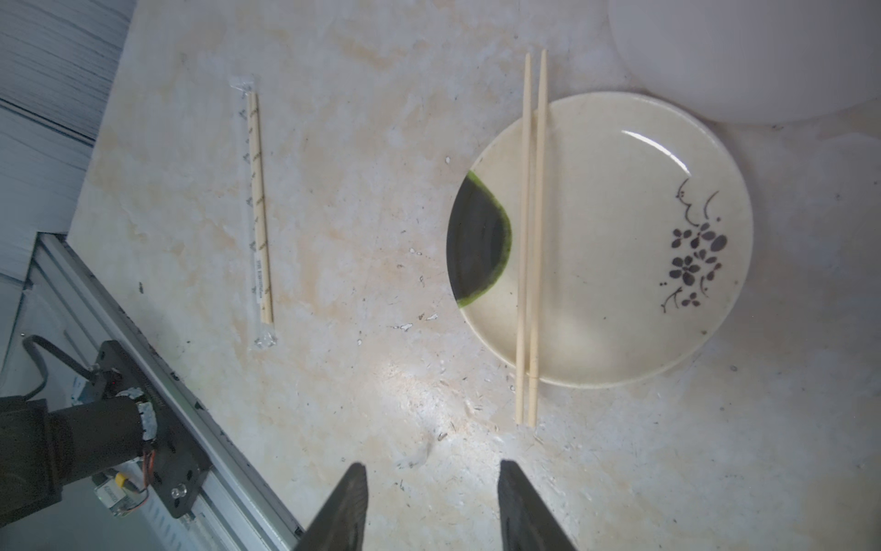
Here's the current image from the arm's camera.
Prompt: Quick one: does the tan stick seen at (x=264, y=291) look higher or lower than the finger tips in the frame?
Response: In the frame, the tan stick seen at (x=264, y=291) appears higher than the finger tips.

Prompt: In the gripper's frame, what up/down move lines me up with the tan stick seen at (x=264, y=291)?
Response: It's 1.3 in down in the gripper's frame.

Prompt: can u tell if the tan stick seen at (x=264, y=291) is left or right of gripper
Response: Looks like left.

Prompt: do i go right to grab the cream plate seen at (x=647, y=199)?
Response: yes

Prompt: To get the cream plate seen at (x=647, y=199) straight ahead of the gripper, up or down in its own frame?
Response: Move the gripper up.

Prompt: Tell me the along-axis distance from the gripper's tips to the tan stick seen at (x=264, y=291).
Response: Approximately 7.0 in.

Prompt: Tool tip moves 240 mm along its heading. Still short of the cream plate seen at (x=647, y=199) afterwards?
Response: no

